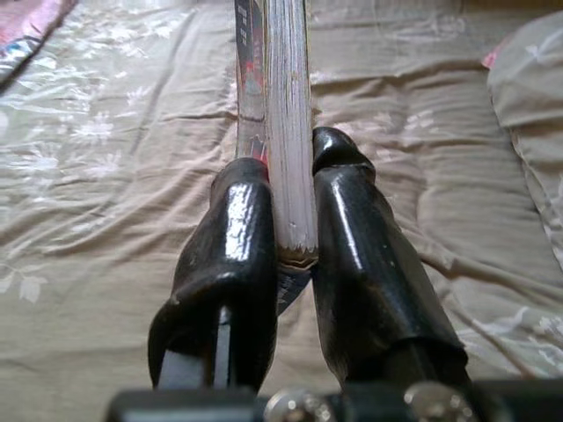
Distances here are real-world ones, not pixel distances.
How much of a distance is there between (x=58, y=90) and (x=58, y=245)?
40.1 cm

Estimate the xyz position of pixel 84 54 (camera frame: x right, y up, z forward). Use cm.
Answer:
(-43.6, 34.7, 78.2)

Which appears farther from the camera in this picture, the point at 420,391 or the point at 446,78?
the point at 446,78

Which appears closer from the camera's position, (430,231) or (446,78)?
(430,231)

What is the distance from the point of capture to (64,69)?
0.752 meters

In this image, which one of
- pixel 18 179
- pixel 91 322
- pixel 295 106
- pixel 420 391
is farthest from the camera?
pixel 18 179

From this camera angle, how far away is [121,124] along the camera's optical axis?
2.030 ft

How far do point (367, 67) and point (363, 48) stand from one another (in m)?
0.061

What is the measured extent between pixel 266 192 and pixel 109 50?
877 mm

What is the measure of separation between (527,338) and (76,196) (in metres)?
0.593

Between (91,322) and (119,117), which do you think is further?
(119,117)

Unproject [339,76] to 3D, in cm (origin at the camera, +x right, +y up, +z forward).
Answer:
(10.8, 23.6, 62.2)

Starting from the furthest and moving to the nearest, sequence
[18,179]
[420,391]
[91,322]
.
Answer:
[18,179]
[91,322]
[420,391]

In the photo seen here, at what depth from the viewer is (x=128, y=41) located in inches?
31.19

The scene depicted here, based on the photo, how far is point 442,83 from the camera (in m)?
0.576

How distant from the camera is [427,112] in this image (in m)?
0.547

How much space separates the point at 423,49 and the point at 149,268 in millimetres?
597

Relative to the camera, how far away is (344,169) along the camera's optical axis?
0.076 meters

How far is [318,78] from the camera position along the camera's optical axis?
24.70 inches

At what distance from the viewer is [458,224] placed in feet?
1.391

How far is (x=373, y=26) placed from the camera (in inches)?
27.56

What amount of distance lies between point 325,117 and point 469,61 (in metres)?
0.274

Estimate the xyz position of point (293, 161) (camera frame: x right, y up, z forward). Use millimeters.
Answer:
(3, 10, 75)
